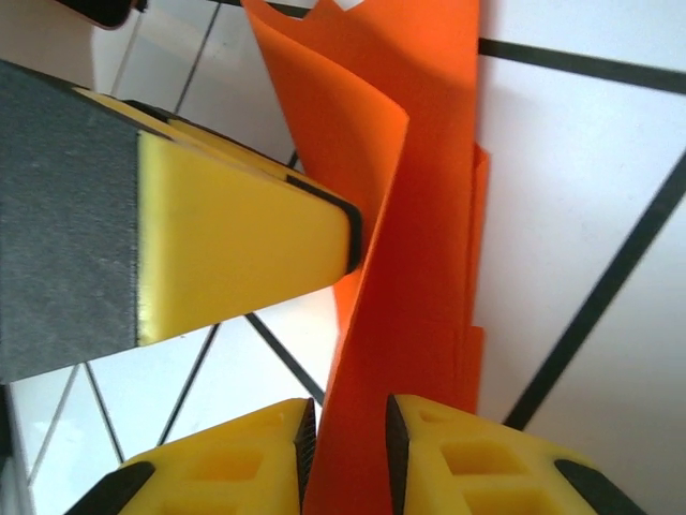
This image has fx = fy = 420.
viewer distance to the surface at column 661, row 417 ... 2.8 inches
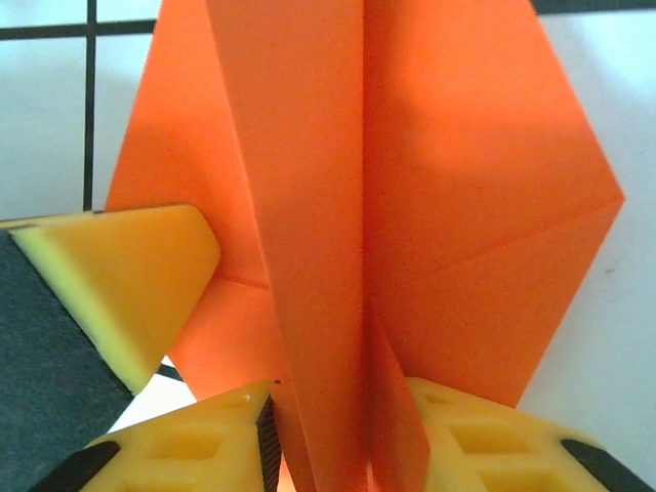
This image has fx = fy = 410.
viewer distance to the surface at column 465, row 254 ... 3.2 inches
